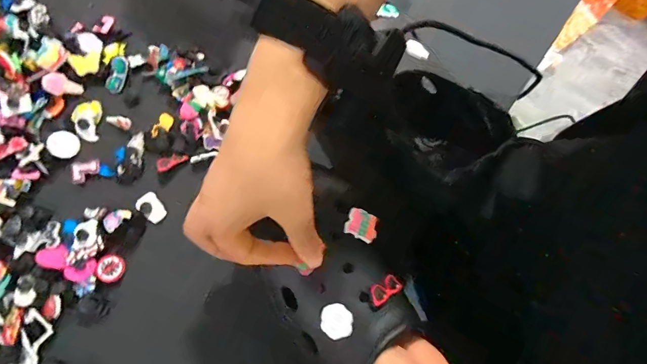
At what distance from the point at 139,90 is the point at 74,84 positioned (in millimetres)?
67

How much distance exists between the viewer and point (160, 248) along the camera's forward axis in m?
0.361

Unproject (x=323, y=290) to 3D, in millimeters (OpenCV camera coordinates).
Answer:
(0, 80, 273)

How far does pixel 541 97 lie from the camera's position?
4.228 feet

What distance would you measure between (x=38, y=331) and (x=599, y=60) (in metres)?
1.679

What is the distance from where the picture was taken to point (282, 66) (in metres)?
0.175

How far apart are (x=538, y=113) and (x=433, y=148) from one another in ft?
3.806

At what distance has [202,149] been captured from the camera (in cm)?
37.9

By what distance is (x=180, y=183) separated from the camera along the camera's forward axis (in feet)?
1.231

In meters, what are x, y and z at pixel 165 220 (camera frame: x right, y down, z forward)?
(-0.156, 0.038, 0.364)

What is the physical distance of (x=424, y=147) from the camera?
35.4 cm

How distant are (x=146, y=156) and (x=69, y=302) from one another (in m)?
0.152

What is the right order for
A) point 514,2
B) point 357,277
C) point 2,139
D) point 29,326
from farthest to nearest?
1. point 514,2
2. point 2,139
3. point 29,326
4. point 357,277

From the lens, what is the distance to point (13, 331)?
318mm

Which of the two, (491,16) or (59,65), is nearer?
(59,65)

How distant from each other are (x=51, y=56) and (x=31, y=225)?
0.172 metres

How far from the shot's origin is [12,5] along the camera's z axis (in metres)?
0.400

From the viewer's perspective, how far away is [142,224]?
1.179 feet

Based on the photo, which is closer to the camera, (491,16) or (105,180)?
(105,180)

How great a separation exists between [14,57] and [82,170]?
147 mm

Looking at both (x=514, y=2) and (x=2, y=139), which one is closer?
(x=2, y=139)

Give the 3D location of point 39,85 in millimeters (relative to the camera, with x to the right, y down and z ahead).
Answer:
(-286, -97, 370)

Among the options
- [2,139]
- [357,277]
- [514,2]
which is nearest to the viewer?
[357,277]
